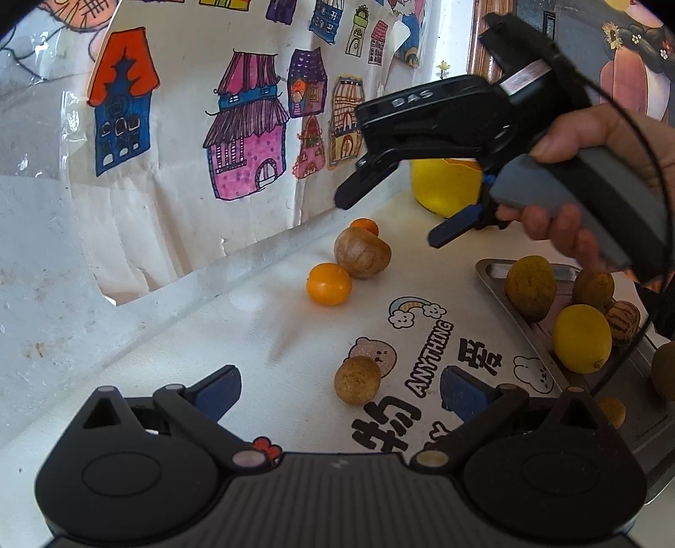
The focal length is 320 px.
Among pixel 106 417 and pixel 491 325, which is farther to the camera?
pixel 491 325

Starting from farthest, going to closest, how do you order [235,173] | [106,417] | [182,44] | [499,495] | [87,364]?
[235,173] → [87,364] → [182,44] → [106,417] → [499,495]

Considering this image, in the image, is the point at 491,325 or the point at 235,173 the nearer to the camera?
the point at 235,173

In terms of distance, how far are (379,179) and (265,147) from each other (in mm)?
101

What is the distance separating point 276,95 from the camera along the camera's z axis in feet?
0.673

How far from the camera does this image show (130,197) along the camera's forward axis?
0.470 feet

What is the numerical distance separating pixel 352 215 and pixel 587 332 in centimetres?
31.2

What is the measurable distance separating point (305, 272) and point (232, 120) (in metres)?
0.151

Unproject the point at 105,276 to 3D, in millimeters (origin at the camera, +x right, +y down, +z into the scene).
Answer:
(-125, -8, 133)

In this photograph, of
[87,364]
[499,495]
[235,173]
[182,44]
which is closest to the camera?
[499,495]

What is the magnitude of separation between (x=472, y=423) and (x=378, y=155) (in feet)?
0.498

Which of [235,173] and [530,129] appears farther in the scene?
[235,173]

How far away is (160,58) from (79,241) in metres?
0.112

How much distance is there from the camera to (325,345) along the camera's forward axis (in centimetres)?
21.3

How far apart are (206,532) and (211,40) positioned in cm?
22.6

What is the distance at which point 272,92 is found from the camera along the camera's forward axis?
0.201 m

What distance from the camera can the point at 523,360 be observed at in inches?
8.61

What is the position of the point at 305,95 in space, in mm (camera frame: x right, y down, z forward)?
(-29, -167, 228)

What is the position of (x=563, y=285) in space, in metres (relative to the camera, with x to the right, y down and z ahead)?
(0.289, -0.008, 0.328)

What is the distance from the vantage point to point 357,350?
0.703 feet

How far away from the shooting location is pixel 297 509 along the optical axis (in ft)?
0.147

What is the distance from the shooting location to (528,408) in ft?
0.260

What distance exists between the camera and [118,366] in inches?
6.41
